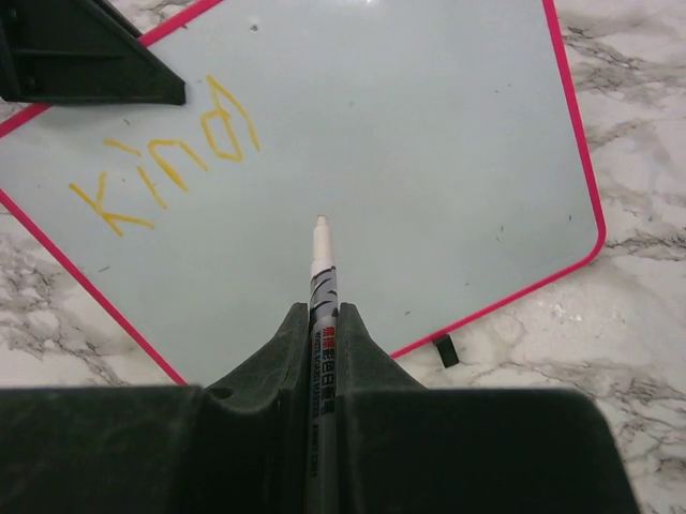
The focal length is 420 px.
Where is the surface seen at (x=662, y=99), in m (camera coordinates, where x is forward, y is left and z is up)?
(0.354, -0.270, 0.137)

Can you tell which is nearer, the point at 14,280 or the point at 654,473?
the point at 654,473

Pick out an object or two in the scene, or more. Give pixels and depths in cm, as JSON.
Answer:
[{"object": "white marker", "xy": [321, 273], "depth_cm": 15.2}]

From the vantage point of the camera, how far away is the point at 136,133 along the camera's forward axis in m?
0.25

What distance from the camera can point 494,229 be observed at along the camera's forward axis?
306 millimetres

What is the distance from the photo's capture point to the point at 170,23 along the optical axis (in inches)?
8.93

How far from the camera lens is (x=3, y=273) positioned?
472mm

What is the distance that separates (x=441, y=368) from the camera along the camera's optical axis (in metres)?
0.36

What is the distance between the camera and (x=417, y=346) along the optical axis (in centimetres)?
34.2

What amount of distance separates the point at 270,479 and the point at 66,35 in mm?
242

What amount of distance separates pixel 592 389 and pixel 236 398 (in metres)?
0.34

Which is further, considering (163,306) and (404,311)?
(404,311)

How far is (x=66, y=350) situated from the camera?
43.9 centimetres

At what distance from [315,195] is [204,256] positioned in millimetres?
87

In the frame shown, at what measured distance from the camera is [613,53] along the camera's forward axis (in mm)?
368

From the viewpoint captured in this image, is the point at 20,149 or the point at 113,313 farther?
the point at 113,313

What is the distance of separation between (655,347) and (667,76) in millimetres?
230

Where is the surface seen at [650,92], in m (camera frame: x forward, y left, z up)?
(0.357, -0.261, 0.143)
